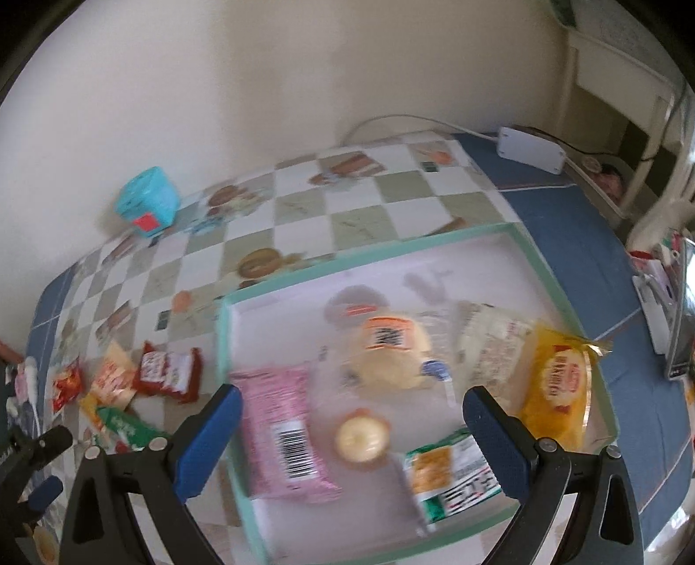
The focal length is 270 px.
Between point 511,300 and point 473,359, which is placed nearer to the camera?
point 473,359

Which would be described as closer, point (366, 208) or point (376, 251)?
point (376, 251)

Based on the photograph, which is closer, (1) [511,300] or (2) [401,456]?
(2) [401,456]

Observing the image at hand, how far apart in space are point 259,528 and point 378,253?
24.5 cm

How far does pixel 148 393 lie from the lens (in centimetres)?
19.5

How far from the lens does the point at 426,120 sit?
0.382 meters

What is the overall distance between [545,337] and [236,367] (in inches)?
9.98

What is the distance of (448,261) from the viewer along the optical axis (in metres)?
0.249

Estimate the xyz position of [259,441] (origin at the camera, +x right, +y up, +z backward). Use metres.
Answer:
(-0.057, -0.100, -0.145)

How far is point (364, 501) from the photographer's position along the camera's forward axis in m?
0.145

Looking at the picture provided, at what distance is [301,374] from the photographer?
18.2 centimetres

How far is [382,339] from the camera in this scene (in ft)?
0.536

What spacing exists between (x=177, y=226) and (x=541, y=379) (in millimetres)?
478

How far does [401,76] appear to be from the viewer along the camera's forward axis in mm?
318

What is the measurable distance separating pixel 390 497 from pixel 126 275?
45.2cm

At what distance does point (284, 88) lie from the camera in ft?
1.012

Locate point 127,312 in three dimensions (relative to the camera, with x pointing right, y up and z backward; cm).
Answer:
(-29.9, -3.2, -27.8)
